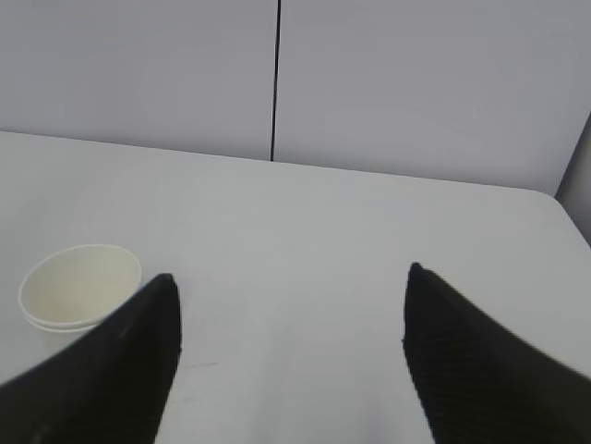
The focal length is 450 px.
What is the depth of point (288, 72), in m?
0.567
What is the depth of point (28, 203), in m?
0.496
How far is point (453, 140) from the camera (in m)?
0.603
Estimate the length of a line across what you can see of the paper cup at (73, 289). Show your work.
Actual span ≈ 7.3 cm
Edge pixels: (30, 322), (126, 249)
Apparent span = √((126 - 30)² + (322 - 249)²) = 121 px
